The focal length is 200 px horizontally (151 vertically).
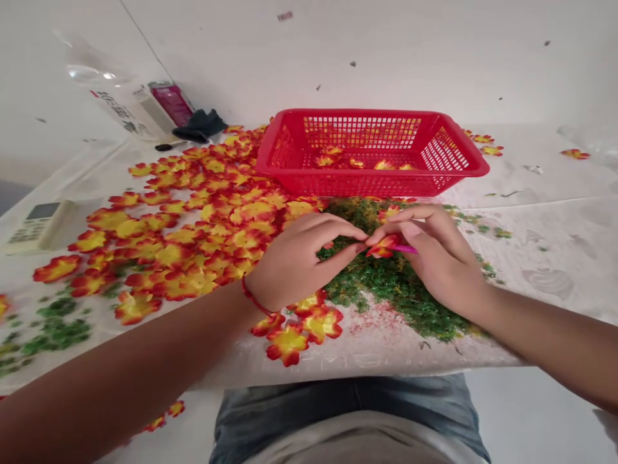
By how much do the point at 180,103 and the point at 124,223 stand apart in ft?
1.244

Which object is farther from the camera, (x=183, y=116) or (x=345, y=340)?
(x=183, y=116)

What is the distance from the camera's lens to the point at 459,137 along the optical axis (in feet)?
1.013

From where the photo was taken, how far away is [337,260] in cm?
21.3

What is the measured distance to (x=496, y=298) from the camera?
16.8 cm

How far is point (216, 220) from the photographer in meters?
0.351

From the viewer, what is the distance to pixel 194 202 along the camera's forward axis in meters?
0.387

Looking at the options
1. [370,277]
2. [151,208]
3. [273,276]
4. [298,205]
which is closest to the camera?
[273,276]

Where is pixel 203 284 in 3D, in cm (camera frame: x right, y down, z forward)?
(-13.7, 9.3, 29.1)

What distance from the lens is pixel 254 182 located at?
0.355 m

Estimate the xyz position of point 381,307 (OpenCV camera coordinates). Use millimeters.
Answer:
(95, 130, 253)

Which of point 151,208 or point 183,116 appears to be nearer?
point 151,208

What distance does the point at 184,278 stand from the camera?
11.67 inches

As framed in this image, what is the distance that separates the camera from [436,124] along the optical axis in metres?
0.372

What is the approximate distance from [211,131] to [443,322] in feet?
2.269

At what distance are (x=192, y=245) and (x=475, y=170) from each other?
447 millimetres

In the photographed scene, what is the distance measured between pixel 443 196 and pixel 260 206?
33.5 cm

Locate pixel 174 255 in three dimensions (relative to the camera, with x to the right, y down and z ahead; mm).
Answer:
(-184, 43, 309)

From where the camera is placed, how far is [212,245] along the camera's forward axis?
0.319 metres

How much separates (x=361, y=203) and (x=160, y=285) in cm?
32.5

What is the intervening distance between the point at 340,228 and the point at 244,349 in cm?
21.3

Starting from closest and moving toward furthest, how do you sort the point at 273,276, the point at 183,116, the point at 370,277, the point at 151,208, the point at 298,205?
1. the point at 273,276
2. the point at 370,277
3. the point at 298,205
4. the point at 151,208
5. the point at 183,116
